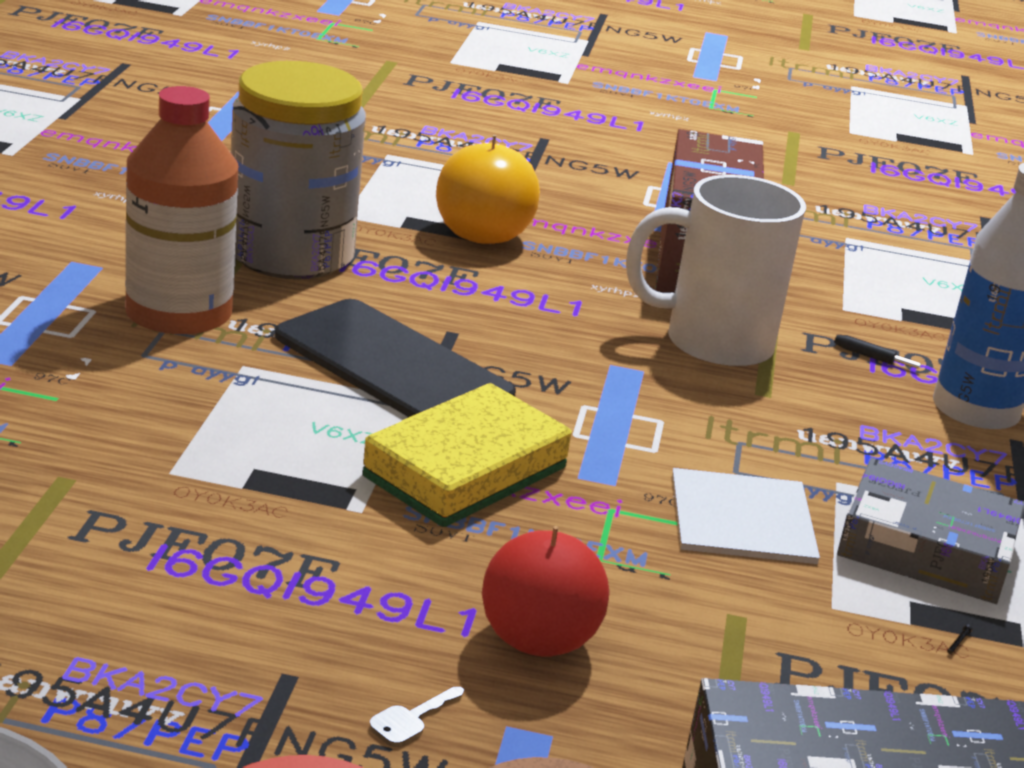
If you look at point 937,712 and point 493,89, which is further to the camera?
point 493,89

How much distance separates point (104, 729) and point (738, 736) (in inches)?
10.93

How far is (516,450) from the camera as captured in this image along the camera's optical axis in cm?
96.3

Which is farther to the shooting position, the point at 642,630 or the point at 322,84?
the point at 322,84

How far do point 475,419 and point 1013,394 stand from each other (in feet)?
1.153

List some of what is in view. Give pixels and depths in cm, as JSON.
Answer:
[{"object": "jar", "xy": [297, 168], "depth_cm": 112.3}, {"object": "sponge", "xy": [465, 454], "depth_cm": 95.3}]

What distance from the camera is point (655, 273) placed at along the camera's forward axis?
124.4 centimetres

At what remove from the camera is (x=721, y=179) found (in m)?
1.141

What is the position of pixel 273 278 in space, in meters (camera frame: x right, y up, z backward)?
(-0.160, 0.071, -1.167)

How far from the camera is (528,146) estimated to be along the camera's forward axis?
1.425 m

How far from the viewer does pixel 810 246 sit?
1317 mm

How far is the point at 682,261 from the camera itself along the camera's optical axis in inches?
44.74

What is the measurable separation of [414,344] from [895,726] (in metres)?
0.445

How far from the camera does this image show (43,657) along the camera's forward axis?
807 mm

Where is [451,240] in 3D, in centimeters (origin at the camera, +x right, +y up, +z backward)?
(-4.3, 10.3, -125.2)

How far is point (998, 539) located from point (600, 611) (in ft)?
0.805

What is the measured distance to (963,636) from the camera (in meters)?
0.900
